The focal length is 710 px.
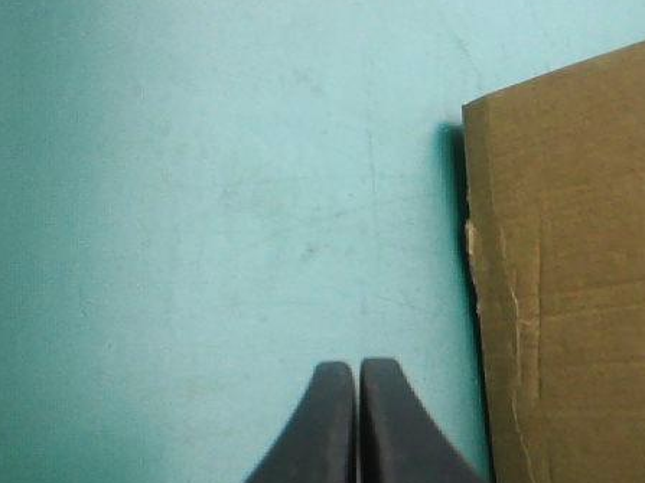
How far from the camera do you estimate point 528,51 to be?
392 millimetres

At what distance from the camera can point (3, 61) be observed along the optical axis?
0.293m

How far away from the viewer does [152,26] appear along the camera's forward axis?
0.319 m

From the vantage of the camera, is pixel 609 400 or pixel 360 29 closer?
pixel 609 400

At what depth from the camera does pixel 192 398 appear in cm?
28.2

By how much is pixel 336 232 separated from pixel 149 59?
11.2 centimetres

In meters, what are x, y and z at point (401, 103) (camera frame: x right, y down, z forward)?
(0.040, -0.069, 0.354)

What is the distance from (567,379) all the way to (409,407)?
208 millimetres

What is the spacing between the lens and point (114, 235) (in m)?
0.289

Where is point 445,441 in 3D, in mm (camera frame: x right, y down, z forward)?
(15, 25, 90)

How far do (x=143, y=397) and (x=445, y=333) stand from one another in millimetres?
135

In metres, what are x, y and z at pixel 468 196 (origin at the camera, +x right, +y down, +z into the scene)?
(0.069, -0.021, 0.337)

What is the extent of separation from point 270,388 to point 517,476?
111 mm

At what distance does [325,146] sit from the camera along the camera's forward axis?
0.333 metres

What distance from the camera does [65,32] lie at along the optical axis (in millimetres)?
305

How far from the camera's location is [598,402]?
0.275m

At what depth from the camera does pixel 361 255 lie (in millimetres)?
323

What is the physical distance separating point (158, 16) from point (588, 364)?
9.29 inches

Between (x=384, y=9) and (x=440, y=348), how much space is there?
17.6 centimetres
